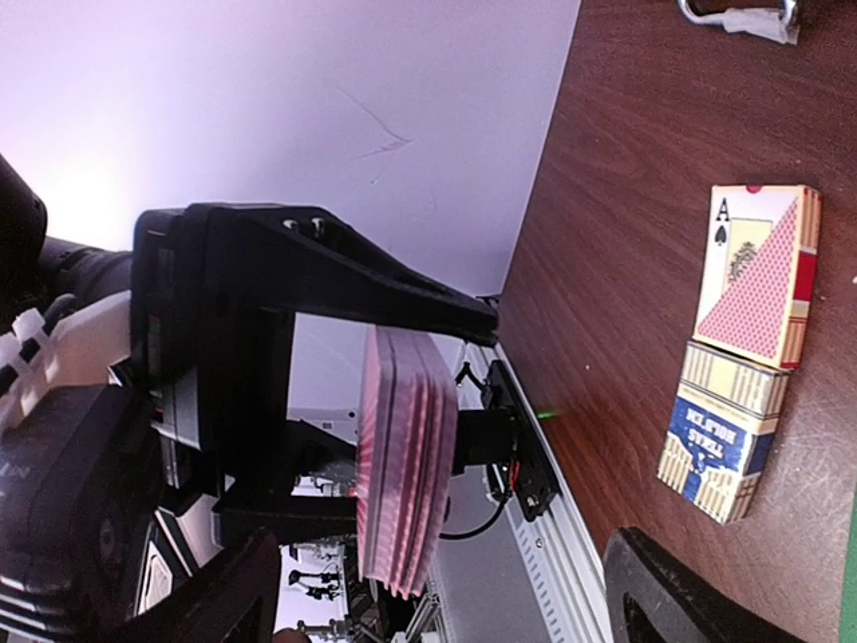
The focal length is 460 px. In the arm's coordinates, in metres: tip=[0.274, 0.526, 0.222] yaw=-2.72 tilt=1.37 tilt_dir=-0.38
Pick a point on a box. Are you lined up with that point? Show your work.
Box: pixel (730, 395)
Where the gripper would land if lowered straight down: (442, 561)
Offset right in the picture ≈ -0.058 m, ignoring height (the point only appears right of the landing spot because of the viewpoint)
Offset up in the picture ≈ 0.051 m
Picture right, in the arm's axes = (cos(yaw), sin(yaw)) = (cos(-2.72), sin(-2.72)) = (-0.912, -0.409)
Picture up, in the arm's axes = (-sin(yaw), cos(yaw)) = (0.409, -0.912)
Move = offset right * picture right + offset up * picture up = -0.058 * (-0.912, -0.409) + 0.051 * (0.409, -0.912) = (0.074, -0.023) m
Goal = tip + move = (0.274, 0.526) + (0.074, -0.023) = (0.348, 0.503) m
Length of the move = sqrt(0.074^2 + (-0.023)^2) = 0.077 m
Lined up (within 0.02 m)? 0.077 >= 0.02, so no
